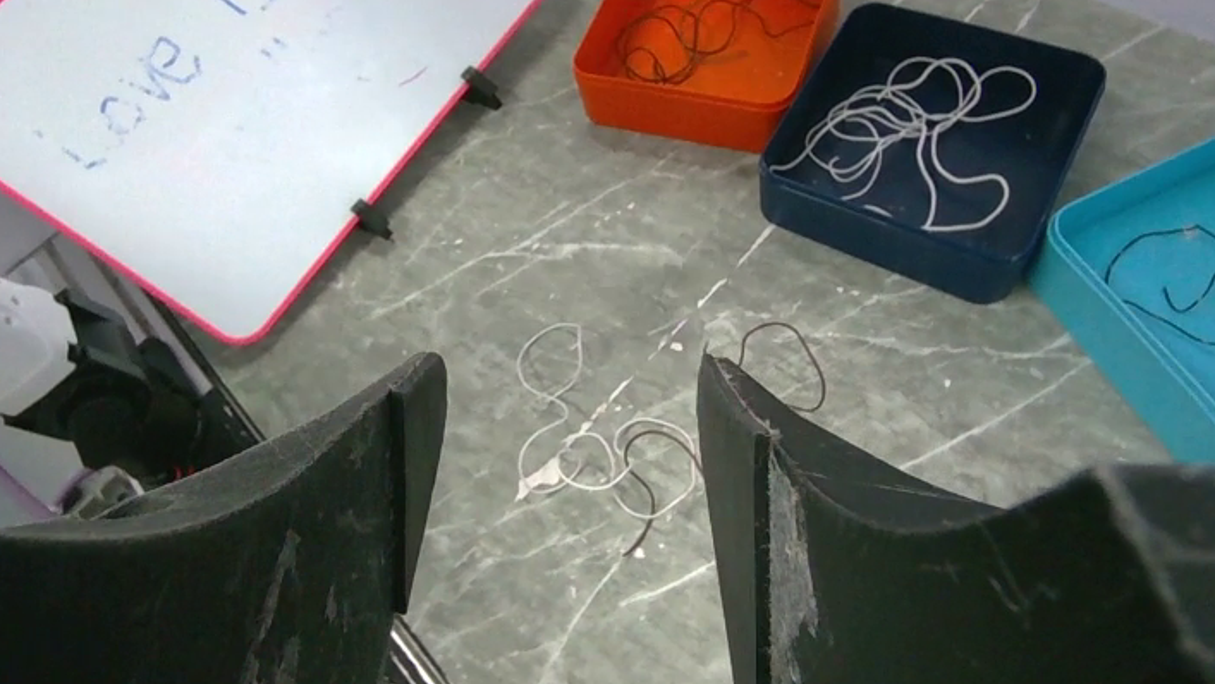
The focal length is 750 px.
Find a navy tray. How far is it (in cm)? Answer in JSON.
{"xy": [973, 265], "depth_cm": 46.8}
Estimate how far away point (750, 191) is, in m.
0.579
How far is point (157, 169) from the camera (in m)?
0.571
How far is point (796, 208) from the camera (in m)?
0.526
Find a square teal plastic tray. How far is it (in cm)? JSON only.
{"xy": [1184, 198], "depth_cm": 50.2}
